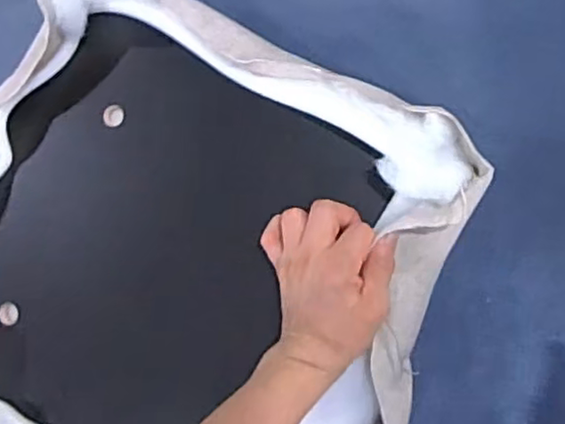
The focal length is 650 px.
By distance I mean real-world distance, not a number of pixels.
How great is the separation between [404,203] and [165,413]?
0.954ft

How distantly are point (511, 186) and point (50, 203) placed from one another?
44.1cm

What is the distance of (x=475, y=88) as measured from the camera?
0.596 meters

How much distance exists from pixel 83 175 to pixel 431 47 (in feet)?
1.184

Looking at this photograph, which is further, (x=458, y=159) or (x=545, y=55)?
(x=545, y=55)

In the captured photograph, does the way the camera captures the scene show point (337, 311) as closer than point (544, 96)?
Yes

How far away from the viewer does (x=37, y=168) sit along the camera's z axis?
64.4cm

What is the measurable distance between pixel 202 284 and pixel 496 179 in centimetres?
29.5

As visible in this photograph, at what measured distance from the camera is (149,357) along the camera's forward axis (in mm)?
623

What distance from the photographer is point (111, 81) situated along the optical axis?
2.055 ft

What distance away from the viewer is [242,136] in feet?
2.029

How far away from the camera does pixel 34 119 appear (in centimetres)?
63.5

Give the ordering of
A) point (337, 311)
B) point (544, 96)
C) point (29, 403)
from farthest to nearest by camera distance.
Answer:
point (29, 403) > point (544, 96) > point (337, 311)

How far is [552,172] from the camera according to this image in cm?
57.7

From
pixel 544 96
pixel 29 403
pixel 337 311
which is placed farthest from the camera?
pixel 29 403

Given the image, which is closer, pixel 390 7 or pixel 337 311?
pixel 337 311

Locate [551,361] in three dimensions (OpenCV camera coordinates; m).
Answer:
(0.239, 0.132, 0.575)

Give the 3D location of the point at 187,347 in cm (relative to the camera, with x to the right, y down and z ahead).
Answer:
(-8.9, 12.7, 62.1)

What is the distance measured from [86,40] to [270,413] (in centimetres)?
38.8

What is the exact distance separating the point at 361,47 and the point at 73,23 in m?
0.273

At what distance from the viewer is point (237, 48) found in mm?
575

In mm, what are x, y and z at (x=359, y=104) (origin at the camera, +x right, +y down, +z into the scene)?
(66, -92, 545)

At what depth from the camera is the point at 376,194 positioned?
22.02 inches
